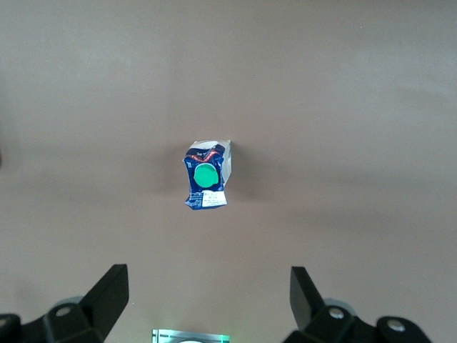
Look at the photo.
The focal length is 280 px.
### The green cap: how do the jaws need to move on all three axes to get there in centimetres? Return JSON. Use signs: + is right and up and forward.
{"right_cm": -2.2, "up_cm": 3.0, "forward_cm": 22.7}

